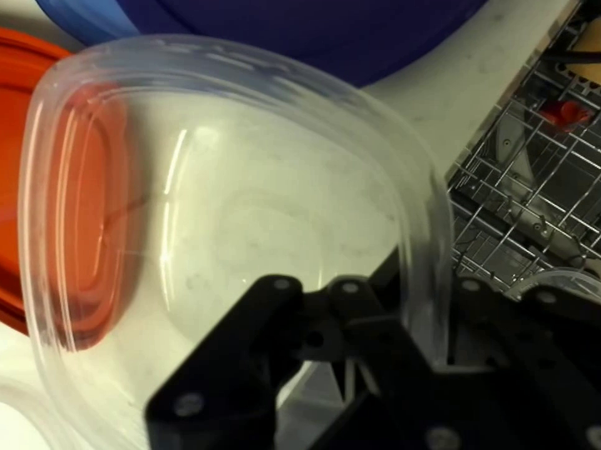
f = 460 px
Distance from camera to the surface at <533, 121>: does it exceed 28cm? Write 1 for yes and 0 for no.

1

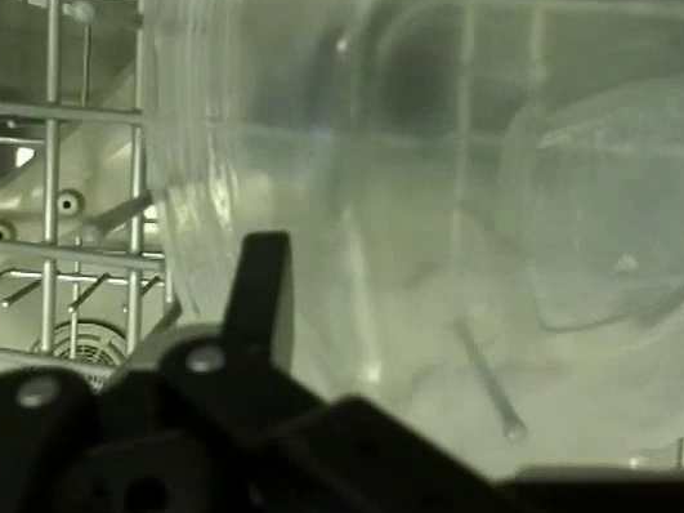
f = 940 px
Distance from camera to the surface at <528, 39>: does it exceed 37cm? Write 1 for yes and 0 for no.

0

